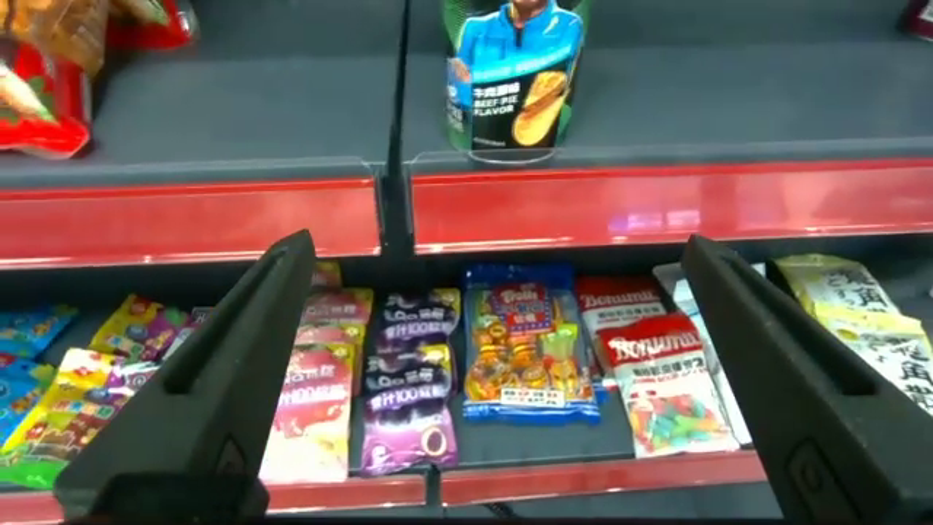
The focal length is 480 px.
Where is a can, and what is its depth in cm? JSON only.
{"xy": [516, 38], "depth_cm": 19.3}
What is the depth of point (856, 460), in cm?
7.2
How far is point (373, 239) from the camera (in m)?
0.240
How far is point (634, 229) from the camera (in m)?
0.240
